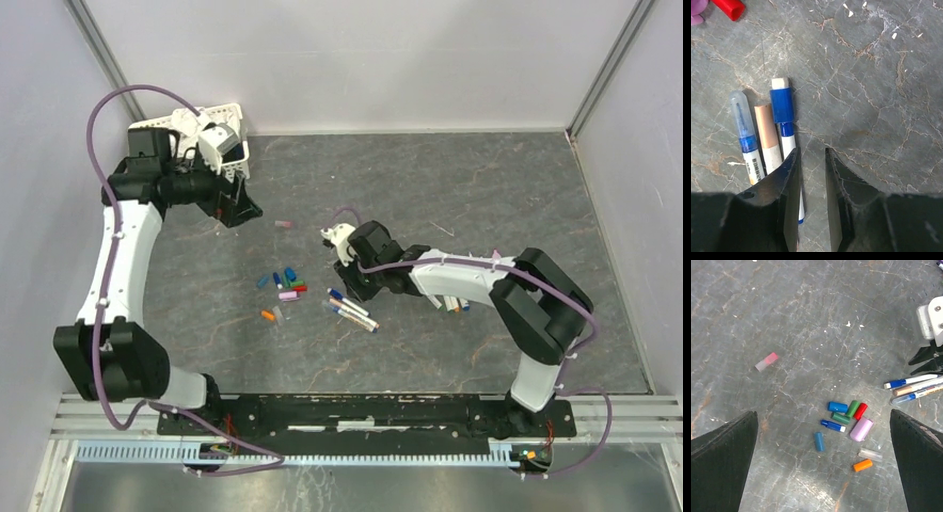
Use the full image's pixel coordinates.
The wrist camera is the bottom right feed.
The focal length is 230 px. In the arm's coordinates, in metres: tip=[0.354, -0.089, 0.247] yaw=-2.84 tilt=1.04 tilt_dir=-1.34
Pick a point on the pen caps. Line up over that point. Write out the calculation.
Pen caps: pixel (847, 418)
Spot straight below the gripper: (806, 418)
Offset right in the image ≈ 0.069 m
Offset up in the image ≈ 0.002 m
Image right, in the arm's axes = (cos(yaw), sin(yaw)) = (cos(-2.84), sin(-2.84)) = (-0.955, -0.297)
Image up, in the arm's axes = (-sin(yaw), cos(yaw)) = (0.297, -0.955)
Move = offset right · image right + offset up · image up = 0.069 · (-0.955, -0.297) + 0.002 · (0.297, -0.955) = (-0.065, -0.022) m
Target = tip + move = (0.354, -0.089) + (-0.065, -0.022) = (0.289, -0.111) m
Distance to move = √((-0.065)² + (-0.022)²) = 0.069 m
Lined up to begin with (within 0.02 m)? 0.069 ≥ 0.02, so no
